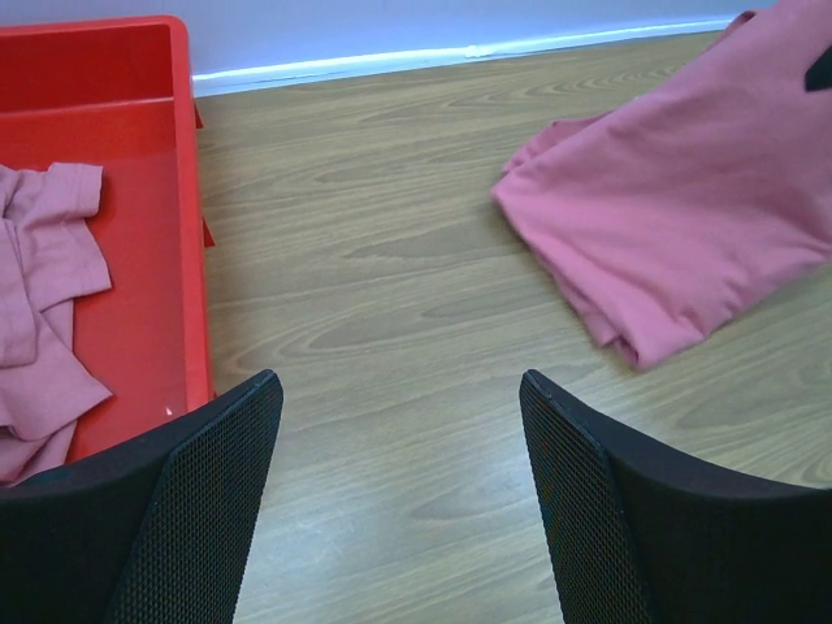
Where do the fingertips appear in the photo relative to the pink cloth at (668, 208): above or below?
Below
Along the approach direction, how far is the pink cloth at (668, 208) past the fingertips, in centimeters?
About 26.8 centimeters
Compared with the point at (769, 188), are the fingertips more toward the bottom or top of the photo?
Bottom
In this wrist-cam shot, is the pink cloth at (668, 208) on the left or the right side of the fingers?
Right
